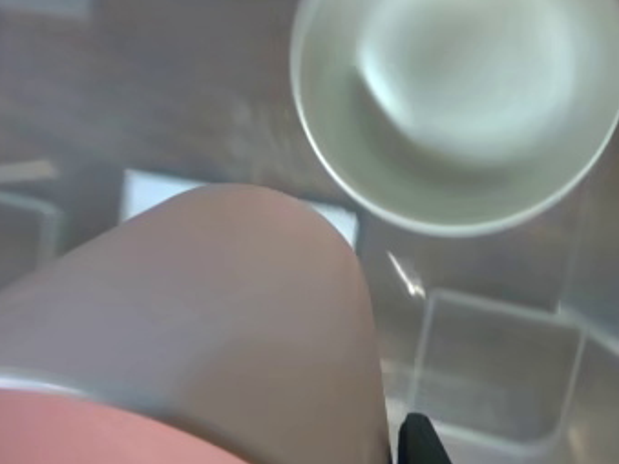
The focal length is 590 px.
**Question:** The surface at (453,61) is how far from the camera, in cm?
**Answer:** 25.9 centimetres

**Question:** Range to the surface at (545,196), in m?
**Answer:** 0.204 metres

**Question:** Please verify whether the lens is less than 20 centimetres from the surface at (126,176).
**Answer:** no

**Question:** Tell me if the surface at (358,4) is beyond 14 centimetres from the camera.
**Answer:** yes

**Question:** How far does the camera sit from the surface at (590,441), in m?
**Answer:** 0.272 metres

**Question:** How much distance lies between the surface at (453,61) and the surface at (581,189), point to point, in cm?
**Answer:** 8.4 centimetres

